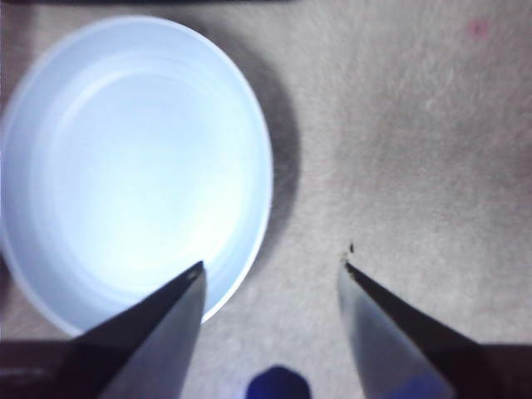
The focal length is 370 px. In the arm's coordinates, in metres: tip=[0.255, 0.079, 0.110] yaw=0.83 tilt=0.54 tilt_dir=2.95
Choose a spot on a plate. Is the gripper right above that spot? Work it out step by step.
Plate: at (134, 166)
Going straight down, the gripper lands at: (323, 263)
Error right in the picture ≈ -0.130 m
Error up in the picture ≈ 0.061 m
Picture right, in the arm's axes = (cos(yaw), sin(yaw)) = (cos(0.83), sin(0.83)) = (0.675, 0.738)
Picture up, in the arm's axes = (-sin(yaw), cos(yaw)) = (-0.738, 0.675)
Move = error right × picture right + error up × picture up = -0.130 × (0.675, 0.738) + 0.061 × (-0.738, 0.675) = (-0.133, -0.055) m
Goal = tip + move = (0.255, 0.079) + (-0.133, -0.055) = (0.122, 0.024) m
Length of the move = √((-0.133)² + (-0.055)²) = 0.144 m
Lined up (within 0.02 m)? 0.144 ≥ 0.02, so no
